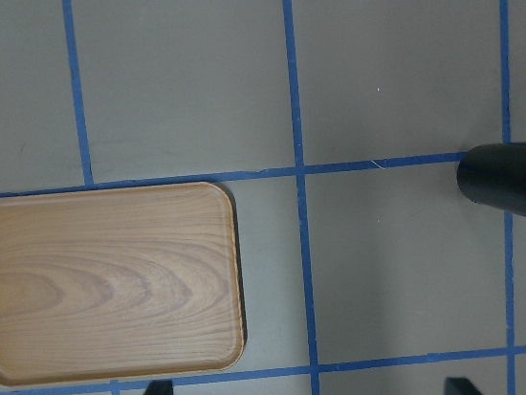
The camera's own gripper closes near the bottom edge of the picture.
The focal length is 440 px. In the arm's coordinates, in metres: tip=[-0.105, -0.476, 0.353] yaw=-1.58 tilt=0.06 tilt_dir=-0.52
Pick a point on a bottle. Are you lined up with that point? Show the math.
Bottle: at (524, 179)
Where the gripper would land: (275, 260)
Offset right in the picture ≈ 0.206 m
Offset up in the picture ≈ 0.085 m
Picture right, in the arm's axes = (cos(yaw), sin(yaw)) = (cos(-1.58), sin(-1.58)) = (-0.009, -1.000)
Picture up, in the arm's axes = (-sin(yaw), cos(yaw)) = (1.000, -0.009)
Move = offset right · picture right + offset up · picture up = 0.206 · (-0.009, -1.000) + 0.085 · (1.000, -0.009) = (0.083, -0.207) m
Goal = tip + move = (-0.105, -0.476) + (0.083, -0.207) = (-0.022, -0.683) m
Distance to move = √(0.083² + (-0.207)²) = 0.223 m
Lined up (within 0.02 m)? 0.223 ≥ 0.02, so no
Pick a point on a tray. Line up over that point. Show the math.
Tray: at (108, 284)
Where the gripper would land: (275, 260)
Offset right in the picture ≈ -0.197 m
Offset up in the picture ≈ -0.025 m
Picture right, in the arm's axes = (cos(yaw), sin(yaw)) = (cos(-1.58), sin(-1.58)) = (-0.009, -1.000)
Picture up, in the arm's axes = (-sin(yaw), cos(yaw)) = (1.000, -0.009)
Move = offset right · picture right + offset up · picture up = -0.197 · (-0.009, -1.000) + (-0.025) · (1.000, -0.009) = (-0.023, 0.197) m
Goal = tip + move = (-0.105, -0.476) + (-0.023, 0.197) = (-0.128, -0.279) m
Distance to move = √((-0.023)² + 0.197²) = 0.198 m
Lined up before moving (within 0.02 m)? 0.198 ≥ 0.02, so no
